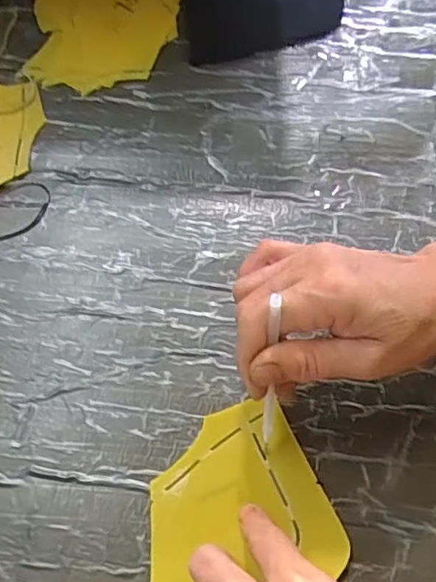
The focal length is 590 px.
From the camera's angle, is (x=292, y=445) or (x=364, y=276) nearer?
(x=364, y=276)

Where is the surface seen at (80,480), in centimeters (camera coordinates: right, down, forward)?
(-7.8, 10.7, 33.1)

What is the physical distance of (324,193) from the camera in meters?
0.41

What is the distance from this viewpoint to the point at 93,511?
1.058ft

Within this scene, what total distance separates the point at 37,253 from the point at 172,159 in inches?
4.51

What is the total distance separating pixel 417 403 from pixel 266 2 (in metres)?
0.34

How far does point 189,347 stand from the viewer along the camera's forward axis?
365 mm

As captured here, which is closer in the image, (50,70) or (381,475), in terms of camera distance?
(381,475)

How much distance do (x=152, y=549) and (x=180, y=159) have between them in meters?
0.26

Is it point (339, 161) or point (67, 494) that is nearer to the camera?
point (67, 494)

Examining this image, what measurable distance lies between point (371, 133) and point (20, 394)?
0.30 meters

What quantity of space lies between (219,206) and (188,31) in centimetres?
15.9

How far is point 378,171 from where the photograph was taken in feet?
1.36

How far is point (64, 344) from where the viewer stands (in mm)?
368

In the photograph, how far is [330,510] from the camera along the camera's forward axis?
315 mm

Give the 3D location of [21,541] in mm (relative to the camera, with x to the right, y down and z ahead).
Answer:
(-107, 136, 317)

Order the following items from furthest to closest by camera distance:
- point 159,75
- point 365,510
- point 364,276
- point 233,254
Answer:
1. point 159,75
2. point 233,254
3. point 365,510
4. point 364,276

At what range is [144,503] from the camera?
0.32m

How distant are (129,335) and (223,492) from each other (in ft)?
0.37

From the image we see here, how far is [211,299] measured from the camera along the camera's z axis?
0.38 metres

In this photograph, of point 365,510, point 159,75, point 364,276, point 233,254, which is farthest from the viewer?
point 159,75

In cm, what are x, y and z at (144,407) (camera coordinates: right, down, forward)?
(-4.3, 6.9, 34.8)

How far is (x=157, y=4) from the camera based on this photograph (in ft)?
1.58
